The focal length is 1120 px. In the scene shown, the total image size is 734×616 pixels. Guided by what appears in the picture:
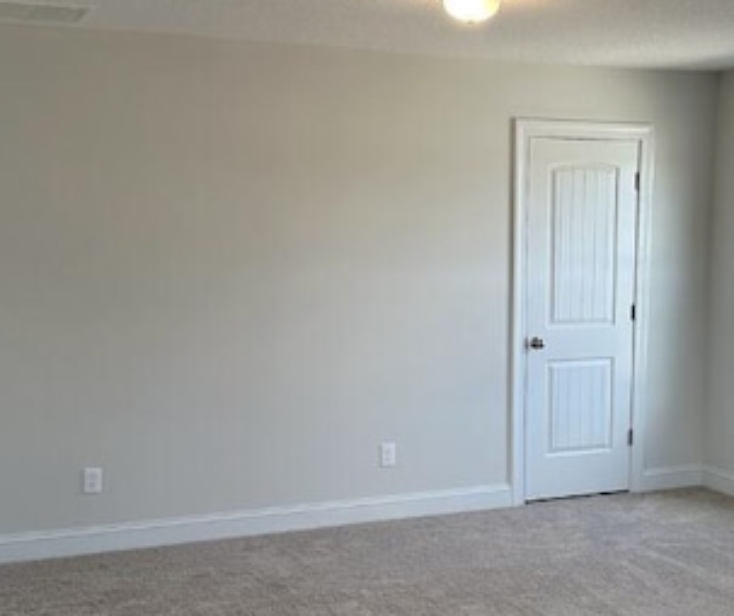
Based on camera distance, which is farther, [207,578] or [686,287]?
[686,287]

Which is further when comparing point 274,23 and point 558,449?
point 558,449

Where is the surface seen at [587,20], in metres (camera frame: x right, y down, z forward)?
(0.92, -1.19, 4.75)

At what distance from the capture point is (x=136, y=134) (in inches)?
208

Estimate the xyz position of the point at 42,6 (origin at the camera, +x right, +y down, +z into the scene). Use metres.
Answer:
(-1.25, -1.16, 4.64)

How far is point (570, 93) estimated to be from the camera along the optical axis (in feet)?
20.0

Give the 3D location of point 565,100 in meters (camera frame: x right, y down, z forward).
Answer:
(1.07, -1.10, 6.07)

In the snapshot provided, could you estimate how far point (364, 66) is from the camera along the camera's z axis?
5.66 m

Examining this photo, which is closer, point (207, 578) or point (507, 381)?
point (207, 578)

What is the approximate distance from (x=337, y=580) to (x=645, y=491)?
7.70 ft

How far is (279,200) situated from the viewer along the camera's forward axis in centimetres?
553

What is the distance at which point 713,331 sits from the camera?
6451 mm

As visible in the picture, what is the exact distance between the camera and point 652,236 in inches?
249

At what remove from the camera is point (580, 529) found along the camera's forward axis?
558 centimetres

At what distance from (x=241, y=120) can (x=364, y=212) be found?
743mm

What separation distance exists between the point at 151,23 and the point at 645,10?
2070 millimetres

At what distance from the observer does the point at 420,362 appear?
5.86 metres

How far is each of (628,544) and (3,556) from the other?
291cm

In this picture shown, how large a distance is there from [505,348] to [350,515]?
123 centimetres

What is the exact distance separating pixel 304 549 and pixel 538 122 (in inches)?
100

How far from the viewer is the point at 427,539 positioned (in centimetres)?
544
